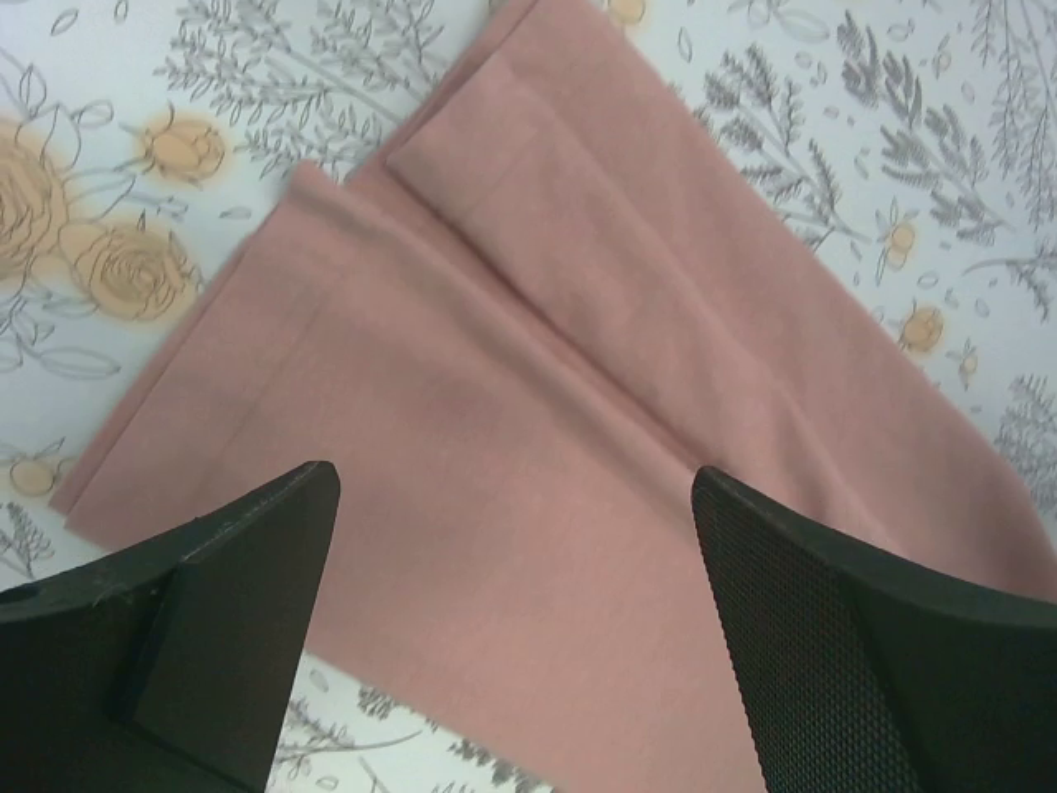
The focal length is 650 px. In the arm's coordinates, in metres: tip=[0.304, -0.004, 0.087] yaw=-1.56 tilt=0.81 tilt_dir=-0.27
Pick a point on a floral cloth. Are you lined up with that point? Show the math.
Floral cloth: at (889, 124)
Going straight down, the gripper lands at: (452, 434)
Gap right in the picture ≈ 0.166 m
Gap up in the picture ≈ 0.113 m
Picture right, in the arm's axes = (cos(yaw), sin(yaw)) = (cos(-1.56), sin(-1.56)) = (0.011, -1.000)
Picture up, in the arm's axes = (-sin(yaw), cos(yaw)) = (1.000, 0.011)
Move = gap right * picture right + gap up * picture up = 0.166 * (0.011, -1.000) + 0.113 * (1.000, 0.011) = (0.115, -0.165) m
Goal = tip + move = (0.304, -0.004) + (0.115, -0.165) = (0.419, -0.169) m
Length of the move = sqrt(0.115^2 + (-0.165)^2) = 0.201 m
Lined up (within 0.02 m)? 0.201 >= 0.02, so no
